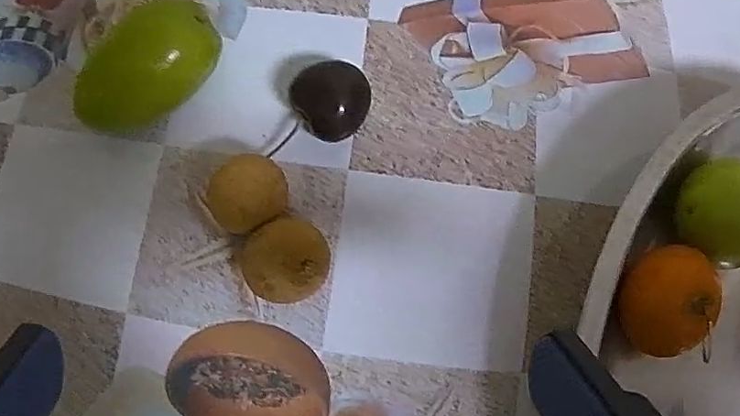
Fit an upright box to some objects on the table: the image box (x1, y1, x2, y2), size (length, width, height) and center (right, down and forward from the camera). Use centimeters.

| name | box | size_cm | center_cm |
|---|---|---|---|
| dark cherry | [288, 60, 372, 142] | [2.7, 2.3, 1.8] | [-1.3, -3.4, 18.7] |

